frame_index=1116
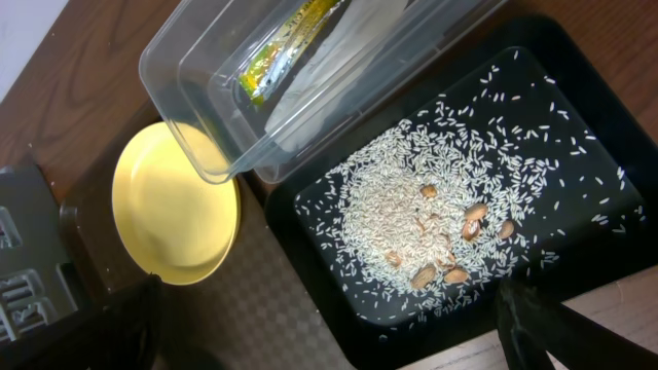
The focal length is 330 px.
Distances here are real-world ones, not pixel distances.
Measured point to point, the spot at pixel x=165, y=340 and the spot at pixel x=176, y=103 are 0.314 m apart.
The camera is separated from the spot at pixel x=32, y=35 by 0.463 m.
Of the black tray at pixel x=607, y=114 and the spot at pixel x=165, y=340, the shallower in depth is the black tray at pixel x=607, y=114.
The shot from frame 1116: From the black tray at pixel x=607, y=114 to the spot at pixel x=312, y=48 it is 0.236 m.
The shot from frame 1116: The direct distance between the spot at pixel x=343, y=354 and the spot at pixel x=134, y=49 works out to 0.426 m.
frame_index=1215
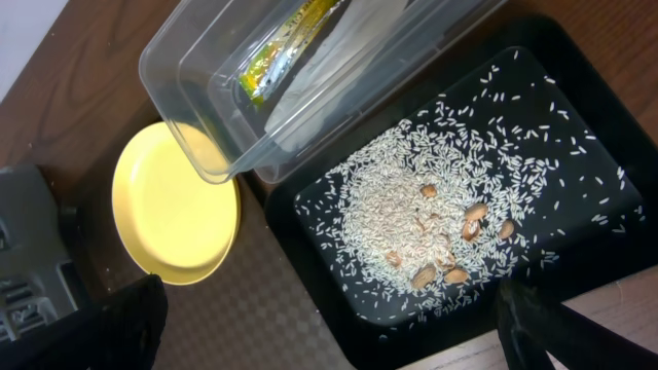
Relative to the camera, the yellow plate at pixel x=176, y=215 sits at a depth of 0.397 m.
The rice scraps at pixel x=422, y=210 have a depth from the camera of 0.293 m.
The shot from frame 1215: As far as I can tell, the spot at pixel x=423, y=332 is 0.301 m from the camera.
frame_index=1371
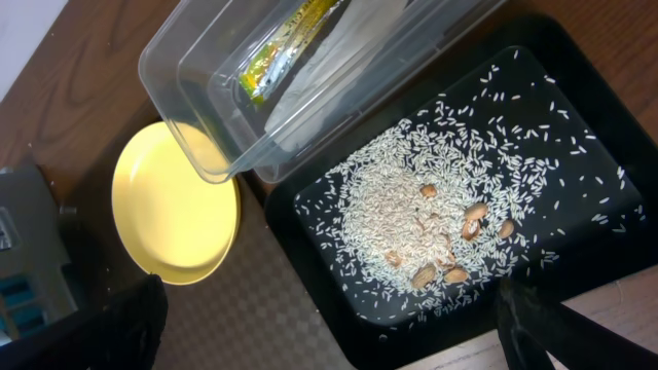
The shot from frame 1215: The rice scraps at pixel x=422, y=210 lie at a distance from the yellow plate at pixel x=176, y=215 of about 0.283 m.
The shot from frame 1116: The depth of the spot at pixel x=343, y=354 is 0.315 m.
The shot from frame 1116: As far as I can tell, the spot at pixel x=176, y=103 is 0.277 m from the camera.
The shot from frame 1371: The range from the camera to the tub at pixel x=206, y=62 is 0.312 m.
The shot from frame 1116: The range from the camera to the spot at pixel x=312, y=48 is 0.304 m.
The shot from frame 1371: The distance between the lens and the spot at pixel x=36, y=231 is 0.446 m.
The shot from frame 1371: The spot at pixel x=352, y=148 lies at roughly 0.314 m from the camera.
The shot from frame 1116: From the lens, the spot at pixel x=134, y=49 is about 0.411 m away.
